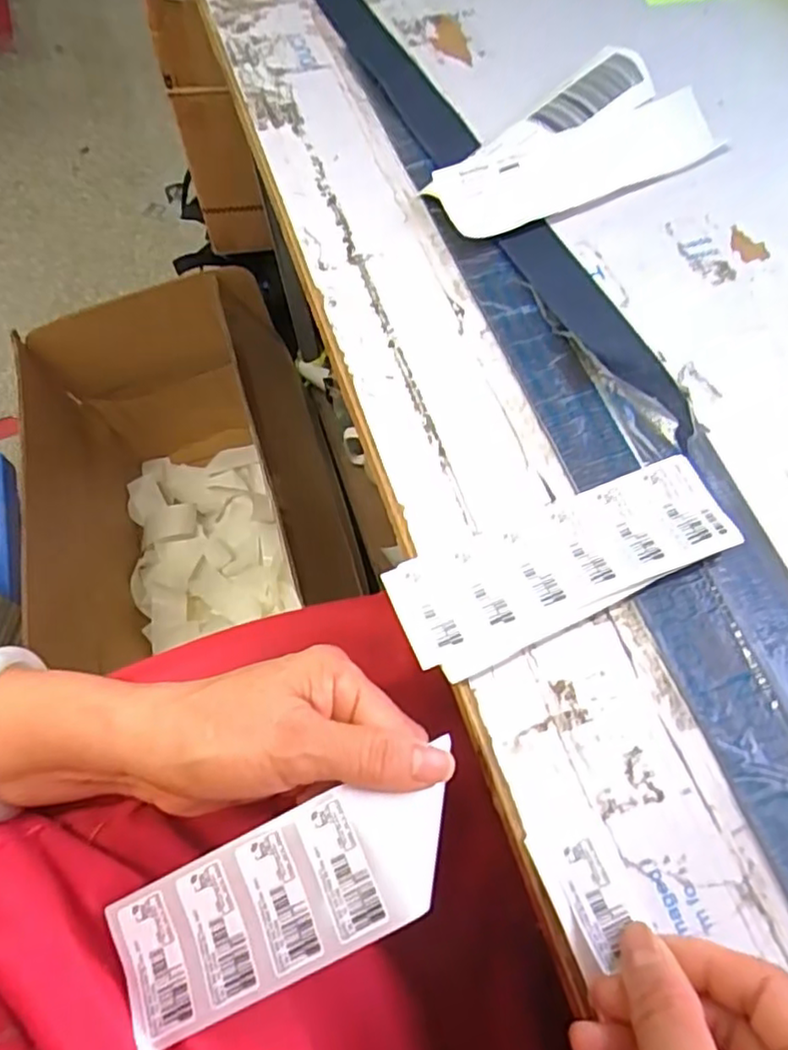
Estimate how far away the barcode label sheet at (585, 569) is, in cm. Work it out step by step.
Edge pixels: (407, 639), (708, 489)
Real size ≈ 16.1 cm
Apparent size = √((708 - 407)² + (639 - 489)²) = 336 px
Focal length ≈ 660 px
Distance = focal length × real size / apparent size = 660 × 16.1 / 336 = 31.6 cm
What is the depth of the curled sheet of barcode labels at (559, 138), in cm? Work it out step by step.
Edge pixels: (464, 236), (688, 87)
Real size ≈ 18.3 cm
Apparent size = √((688 - 464)² + (236 - 87)²) = 269 px
Distance = focal length × real size / apparent size = 660 × 18.3 / 269 = 44.9 cm
